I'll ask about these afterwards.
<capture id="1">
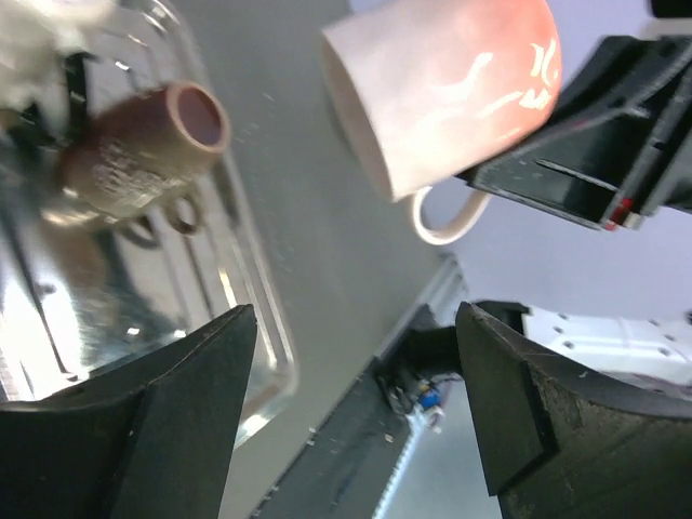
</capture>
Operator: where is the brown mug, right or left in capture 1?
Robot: Left.
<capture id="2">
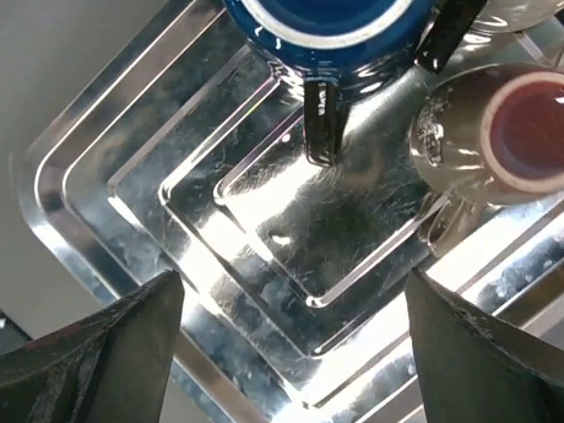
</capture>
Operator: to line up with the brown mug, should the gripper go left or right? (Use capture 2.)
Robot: Right.
